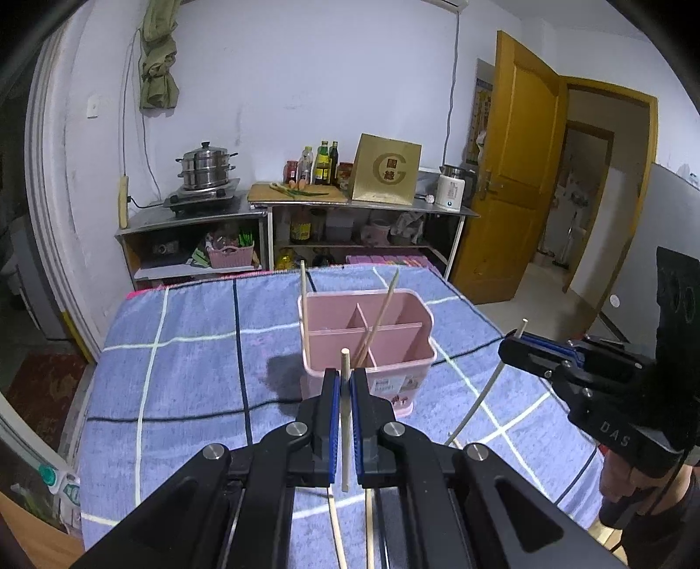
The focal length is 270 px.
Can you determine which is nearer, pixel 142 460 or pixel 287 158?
pixel 142 460

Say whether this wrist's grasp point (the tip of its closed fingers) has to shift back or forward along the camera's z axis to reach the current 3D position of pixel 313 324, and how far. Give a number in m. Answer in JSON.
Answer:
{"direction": "forward", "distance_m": 0.194}

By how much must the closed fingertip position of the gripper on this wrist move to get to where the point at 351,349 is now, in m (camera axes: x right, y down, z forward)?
(0.005, 0.014, 0.172)

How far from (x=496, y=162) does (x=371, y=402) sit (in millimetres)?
1655

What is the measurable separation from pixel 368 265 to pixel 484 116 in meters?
1.658

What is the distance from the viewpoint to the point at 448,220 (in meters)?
1.508

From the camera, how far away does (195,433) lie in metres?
0.274

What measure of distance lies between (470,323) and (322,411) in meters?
0.507

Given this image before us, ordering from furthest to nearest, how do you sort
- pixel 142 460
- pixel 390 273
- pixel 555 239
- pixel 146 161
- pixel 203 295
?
pixel 555 239 → pixel 146 161 → pixel 390 273 → pixel 203 295 → pixel 142 460

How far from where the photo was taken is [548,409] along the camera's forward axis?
342 mm

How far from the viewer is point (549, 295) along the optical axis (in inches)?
88.16

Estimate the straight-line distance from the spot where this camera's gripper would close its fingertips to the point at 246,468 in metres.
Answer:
0.073

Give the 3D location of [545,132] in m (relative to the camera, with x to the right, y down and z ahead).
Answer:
(1.324, -1.157, 1.133)

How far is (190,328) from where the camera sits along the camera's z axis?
425 millimetres

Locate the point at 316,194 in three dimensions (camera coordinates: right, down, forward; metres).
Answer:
(-0.136, -0.487, 1.103)

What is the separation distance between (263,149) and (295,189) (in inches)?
15.87

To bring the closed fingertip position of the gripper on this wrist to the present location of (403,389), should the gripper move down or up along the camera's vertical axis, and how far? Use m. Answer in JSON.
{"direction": "down", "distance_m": 0.065}

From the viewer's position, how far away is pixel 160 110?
3.008ft

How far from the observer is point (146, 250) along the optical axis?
106.3 centimetres

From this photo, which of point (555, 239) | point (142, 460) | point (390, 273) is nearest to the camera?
point (142, 460)

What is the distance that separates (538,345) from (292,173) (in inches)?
59.60

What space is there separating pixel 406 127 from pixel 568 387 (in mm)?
1717

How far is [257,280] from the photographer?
21.74 inches

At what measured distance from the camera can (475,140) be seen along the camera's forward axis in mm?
1436

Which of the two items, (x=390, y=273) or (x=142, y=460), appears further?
(x=390, y=273)

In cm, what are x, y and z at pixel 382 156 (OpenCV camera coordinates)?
(15.4, -65.3, 103.8)

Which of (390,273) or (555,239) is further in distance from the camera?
(555,239)
